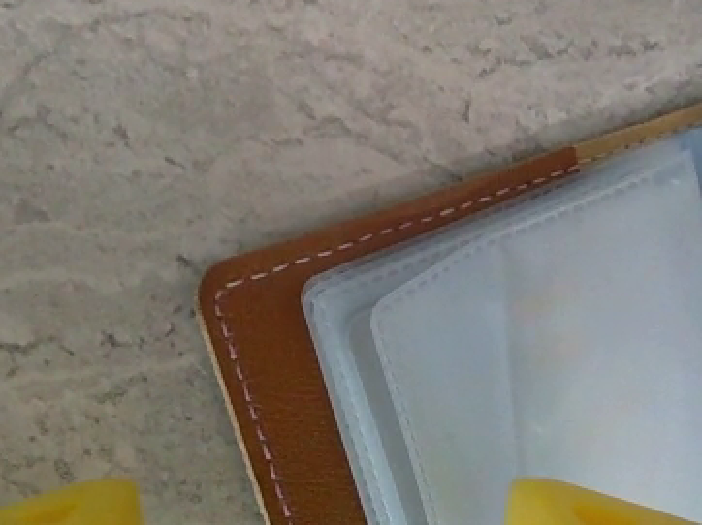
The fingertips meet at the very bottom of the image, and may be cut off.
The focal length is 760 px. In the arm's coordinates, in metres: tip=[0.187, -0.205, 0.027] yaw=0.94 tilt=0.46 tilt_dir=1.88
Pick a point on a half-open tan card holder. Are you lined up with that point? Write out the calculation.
Half-open tan card holder: at (609, 312)
Where the gripper would land: (301, 488)
Gap right in the picture: about 0.043 m
Gap up in the picture: about 0.023 m
Picture right, in the arm's axes = (cos(yaw), sin(yaw)) = (cos(0.94), sin(0.94)) = (0.590, 0.808)
Picture up, in the arm's axes = (-sin(yaw), cos(yaw)) = (-0.808, 0.590)
Move = gap right * picture right + gap up * picture up = 0.043 * (0.590, 0.808) + 0.023 * (-0.808, 0.590) = (0.007, 0.048) m
Goal = tip + move = (0.187, -0.205) + (0.007, 0.048) = (0.194, -0.157) m
Distance to move = sqrt(0.007^2 + 0.048^2) = 0.049 m
Lined up (within 0.02 m)? 0.049 >= 0.02, so no
